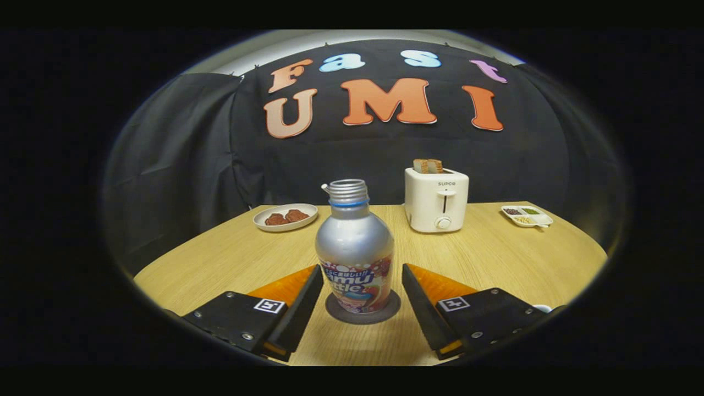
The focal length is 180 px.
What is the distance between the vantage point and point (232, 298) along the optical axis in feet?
0.240

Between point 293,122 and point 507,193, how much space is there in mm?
1146

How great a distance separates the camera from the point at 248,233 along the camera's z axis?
48.9cm

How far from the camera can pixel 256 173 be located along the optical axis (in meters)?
0.993

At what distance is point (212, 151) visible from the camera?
819 mm

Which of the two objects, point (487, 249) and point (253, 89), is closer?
point (487, 249)

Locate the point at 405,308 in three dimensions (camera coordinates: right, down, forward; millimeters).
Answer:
(65, 154, 192)

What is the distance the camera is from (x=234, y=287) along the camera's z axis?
247 mm

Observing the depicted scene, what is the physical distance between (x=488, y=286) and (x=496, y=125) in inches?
30.40

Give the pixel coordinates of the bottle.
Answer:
[355,247]

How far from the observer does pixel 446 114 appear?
592 millimetres

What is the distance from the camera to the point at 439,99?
22.52 inches

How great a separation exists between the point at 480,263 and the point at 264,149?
1137mm

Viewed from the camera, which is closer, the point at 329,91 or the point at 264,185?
the point at 329,91

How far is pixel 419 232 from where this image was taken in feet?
1.349

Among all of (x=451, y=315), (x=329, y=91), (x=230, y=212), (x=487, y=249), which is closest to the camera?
(x=451, y=315)

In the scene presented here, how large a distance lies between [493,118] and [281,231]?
0.977 metres

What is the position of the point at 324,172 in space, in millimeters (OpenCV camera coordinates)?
(-157, -184, 864)

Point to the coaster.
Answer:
[335,313]
